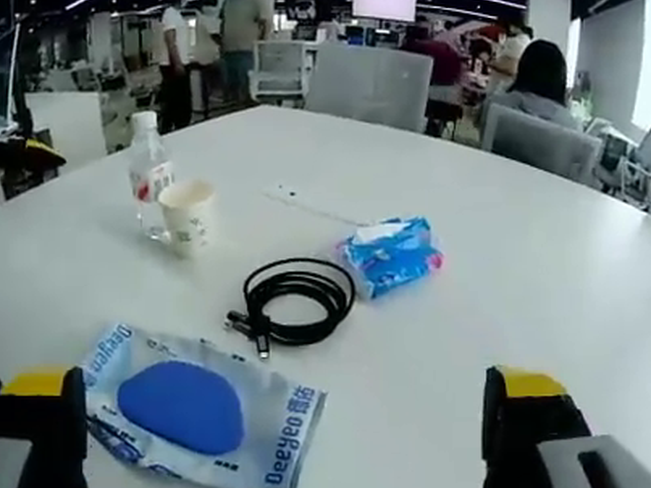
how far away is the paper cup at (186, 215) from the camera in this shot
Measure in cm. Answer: around 40.7cm
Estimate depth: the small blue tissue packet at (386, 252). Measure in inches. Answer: around 15.8in
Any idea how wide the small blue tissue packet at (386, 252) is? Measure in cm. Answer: around 8.1cm
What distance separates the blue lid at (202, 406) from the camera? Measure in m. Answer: around 0.250m
